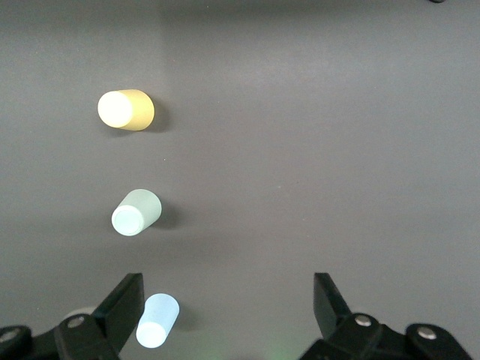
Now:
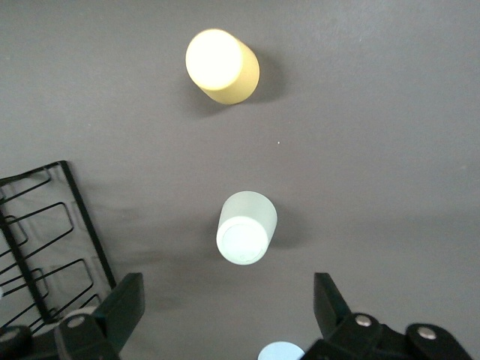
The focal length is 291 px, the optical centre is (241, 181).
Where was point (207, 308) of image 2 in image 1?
[111, 268]
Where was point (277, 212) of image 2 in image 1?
[162, 205]
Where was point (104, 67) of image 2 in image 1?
[45, 94]
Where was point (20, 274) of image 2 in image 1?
out of view
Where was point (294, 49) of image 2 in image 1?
[177, 100]
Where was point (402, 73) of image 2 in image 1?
[244, 125]
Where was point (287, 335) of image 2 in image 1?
[166, 289]
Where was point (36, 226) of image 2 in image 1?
out of view
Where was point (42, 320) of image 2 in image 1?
out of view
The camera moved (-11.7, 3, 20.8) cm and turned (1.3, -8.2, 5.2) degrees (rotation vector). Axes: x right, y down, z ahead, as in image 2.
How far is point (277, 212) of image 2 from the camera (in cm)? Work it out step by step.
Same point in image 1: (162, 205)
Lens distortion: small
Corrected for the turn = (162, 205) rotated by (-1.3, 8.2, -5.2) degrees = (208, 216)
Disparity in x = 208 - 277 = -69 px
Pixels from centre = 208 - 241 = -33 px
Depth = (focal length * move right - pixels from centre * move ahead) / disparity = (291 * (-11.7) - (-33) * 20.8) / (-69) = (-3404.7 - (-686.4)) / (-69) = -2718.3 / (-69) = 39.4 cm
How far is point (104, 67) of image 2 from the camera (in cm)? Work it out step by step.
Same point in image 1: (45, 94)
Lens distortion: small
Corrected for the turn = (45, 94) rotated by (-1.3, 8.2, -5.2) degrees = (95, 123)
Disparity in y = 123 - 67 = 56 px
Pixels from centre = 123 - 181 = -58 px
Depth = (focal length * move down - pixels from centre * move ahead) / disparity = (291 * 3 - (-58) * 20.8) / 56 = (873 - (-1206.4)) / 56 = 2079.4 / 56 = 37.1 cm
